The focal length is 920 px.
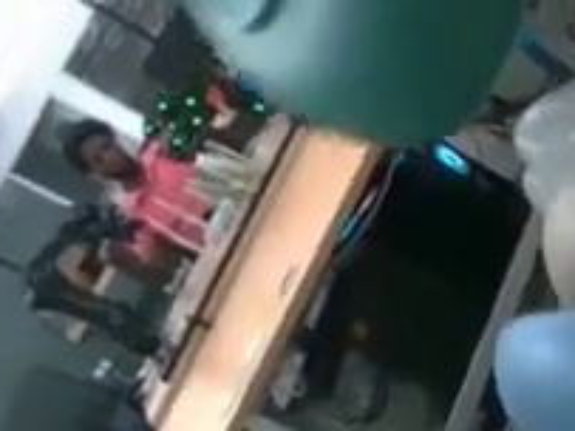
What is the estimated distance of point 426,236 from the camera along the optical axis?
2.515 meters

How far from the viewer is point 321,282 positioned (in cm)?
238.6

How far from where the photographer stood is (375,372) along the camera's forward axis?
2.364m

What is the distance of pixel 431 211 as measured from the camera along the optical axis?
255.4 cm

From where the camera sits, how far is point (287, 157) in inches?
103.70

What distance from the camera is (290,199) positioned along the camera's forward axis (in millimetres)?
2343

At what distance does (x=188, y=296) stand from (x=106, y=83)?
1.396 meters

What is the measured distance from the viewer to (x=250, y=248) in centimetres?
249.4

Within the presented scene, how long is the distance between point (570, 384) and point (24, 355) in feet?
13.437

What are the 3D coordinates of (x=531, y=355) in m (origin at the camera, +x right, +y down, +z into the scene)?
(0.071, 0.041, 0.261)

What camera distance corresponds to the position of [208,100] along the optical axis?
10.018ft

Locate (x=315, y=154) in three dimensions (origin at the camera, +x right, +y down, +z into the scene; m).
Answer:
(0.078, -0.147, 2.334)

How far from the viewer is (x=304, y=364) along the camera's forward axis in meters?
2.353

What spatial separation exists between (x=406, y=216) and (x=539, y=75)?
0.819 m

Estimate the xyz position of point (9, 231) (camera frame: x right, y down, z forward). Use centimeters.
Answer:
(-107.8, 7.7, 396.3)

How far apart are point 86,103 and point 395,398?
1989 mm

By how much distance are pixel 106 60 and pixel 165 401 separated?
1.759 metres
